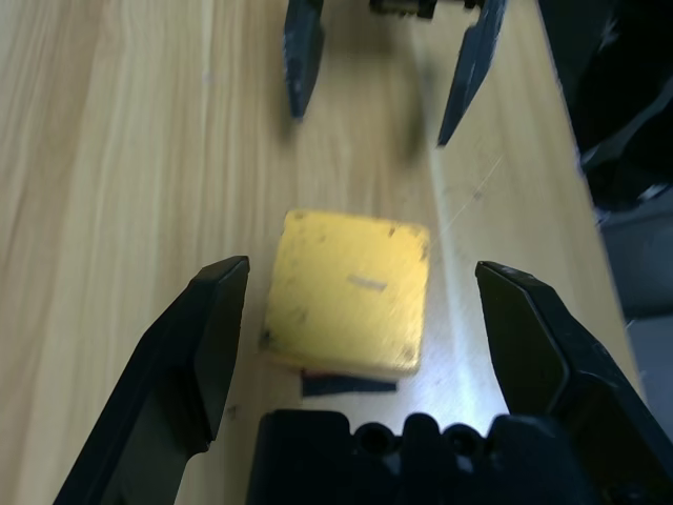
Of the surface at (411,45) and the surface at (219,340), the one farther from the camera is the surface at (411,45).
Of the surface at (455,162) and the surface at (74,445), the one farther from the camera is the surface at (455,162).
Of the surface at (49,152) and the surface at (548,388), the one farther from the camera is the surface at (49,152).
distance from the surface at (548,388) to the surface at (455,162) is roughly 188 mm
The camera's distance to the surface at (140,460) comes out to 66 mm.
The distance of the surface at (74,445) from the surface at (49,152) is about 175 mm.
